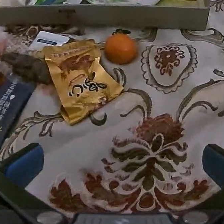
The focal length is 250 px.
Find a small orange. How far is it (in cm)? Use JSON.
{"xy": [120, 48], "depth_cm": 26.6}
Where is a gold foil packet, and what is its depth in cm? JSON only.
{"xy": [83, 77], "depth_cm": 24.6}
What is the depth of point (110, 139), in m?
0.206
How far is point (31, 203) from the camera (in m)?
0.061
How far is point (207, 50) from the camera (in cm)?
26.3
